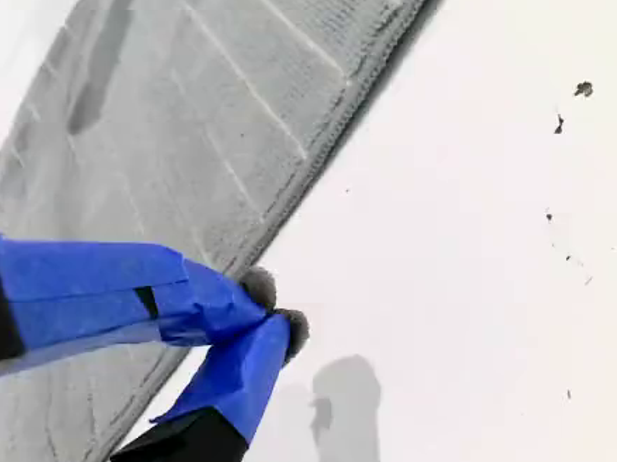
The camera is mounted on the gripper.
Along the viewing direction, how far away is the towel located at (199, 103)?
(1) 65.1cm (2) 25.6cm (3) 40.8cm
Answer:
2
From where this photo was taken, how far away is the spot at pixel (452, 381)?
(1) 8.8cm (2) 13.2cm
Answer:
2
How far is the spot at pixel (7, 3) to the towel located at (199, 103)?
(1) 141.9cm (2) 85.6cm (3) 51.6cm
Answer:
3
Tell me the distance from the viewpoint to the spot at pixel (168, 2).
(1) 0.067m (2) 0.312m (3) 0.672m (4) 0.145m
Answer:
2
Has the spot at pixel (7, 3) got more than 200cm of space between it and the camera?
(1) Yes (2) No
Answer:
2
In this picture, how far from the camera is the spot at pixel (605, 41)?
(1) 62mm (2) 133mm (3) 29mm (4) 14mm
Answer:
2
